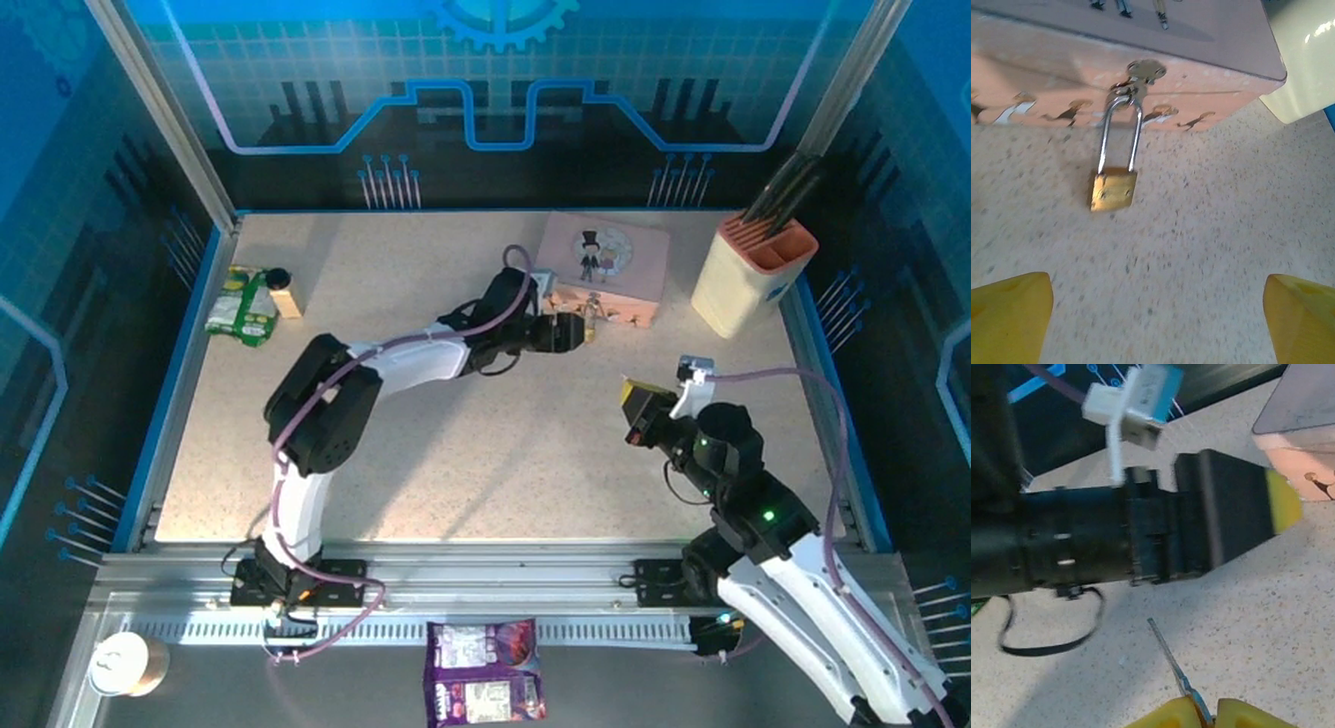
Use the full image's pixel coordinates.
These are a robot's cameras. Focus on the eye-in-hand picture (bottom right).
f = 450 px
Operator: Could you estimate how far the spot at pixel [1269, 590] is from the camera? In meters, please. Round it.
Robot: 0.39 m
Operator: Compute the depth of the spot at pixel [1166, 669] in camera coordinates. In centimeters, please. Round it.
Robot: 40 cm
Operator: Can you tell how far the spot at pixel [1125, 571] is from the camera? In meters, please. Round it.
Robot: 0.25 m
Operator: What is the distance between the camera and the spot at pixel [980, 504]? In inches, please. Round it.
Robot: 9 in
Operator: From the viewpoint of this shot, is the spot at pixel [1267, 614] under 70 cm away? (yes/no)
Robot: yes
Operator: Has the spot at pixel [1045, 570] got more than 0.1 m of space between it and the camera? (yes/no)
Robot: yes
